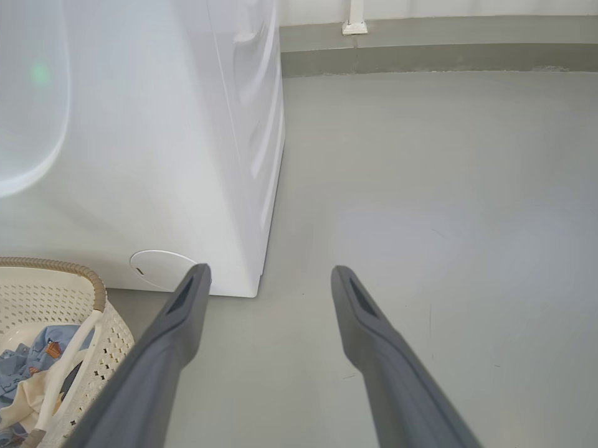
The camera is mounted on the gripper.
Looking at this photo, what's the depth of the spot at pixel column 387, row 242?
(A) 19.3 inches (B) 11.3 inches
(A)

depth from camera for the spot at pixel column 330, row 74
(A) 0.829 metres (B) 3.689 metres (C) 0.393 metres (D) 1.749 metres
(A)

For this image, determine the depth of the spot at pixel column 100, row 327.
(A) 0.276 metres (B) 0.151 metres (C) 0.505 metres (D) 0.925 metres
(A)

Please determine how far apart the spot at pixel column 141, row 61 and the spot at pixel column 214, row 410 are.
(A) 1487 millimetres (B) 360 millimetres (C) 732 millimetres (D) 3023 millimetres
(B)

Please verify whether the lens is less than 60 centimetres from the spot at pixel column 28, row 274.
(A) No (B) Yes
(B)

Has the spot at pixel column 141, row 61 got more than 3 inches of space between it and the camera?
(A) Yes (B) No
(A)

